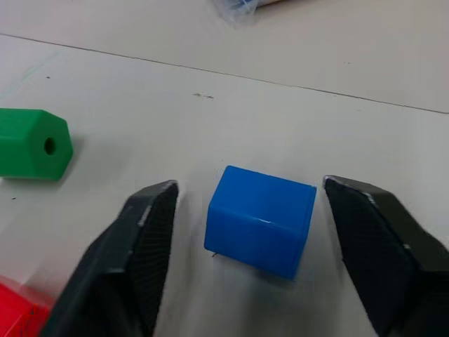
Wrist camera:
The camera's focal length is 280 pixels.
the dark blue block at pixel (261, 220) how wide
About 1.2 in across.
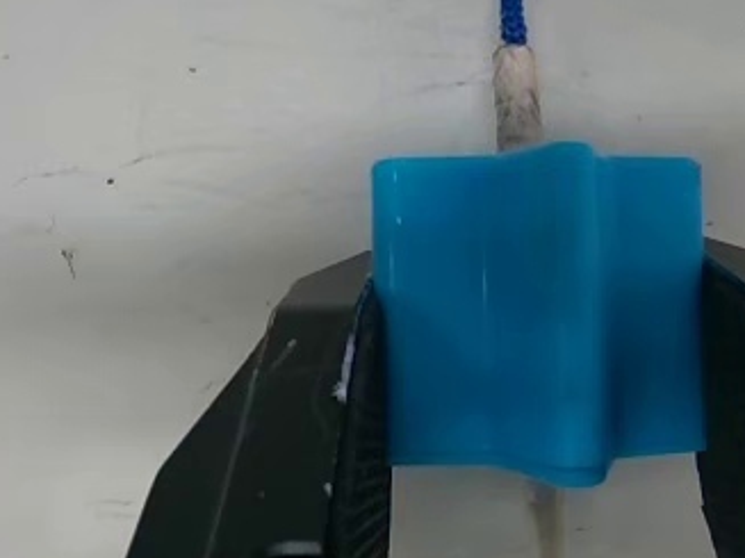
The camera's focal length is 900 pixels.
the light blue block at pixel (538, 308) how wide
About 1.2 in across.
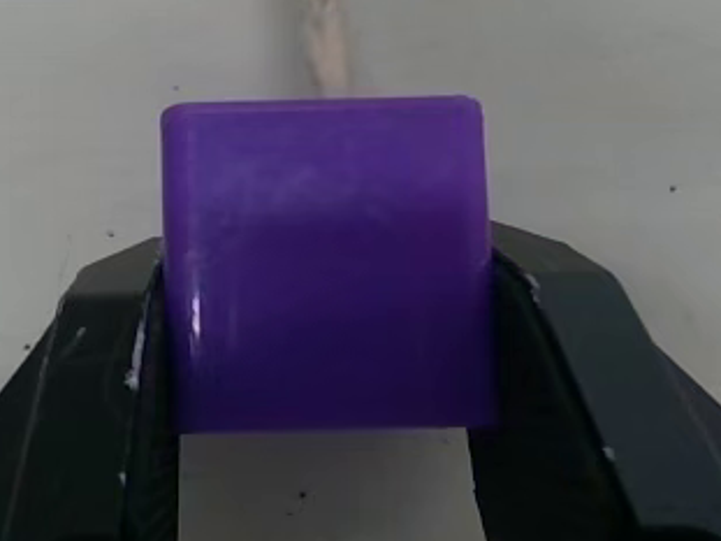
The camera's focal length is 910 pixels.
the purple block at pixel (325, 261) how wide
About 1.1 in across.
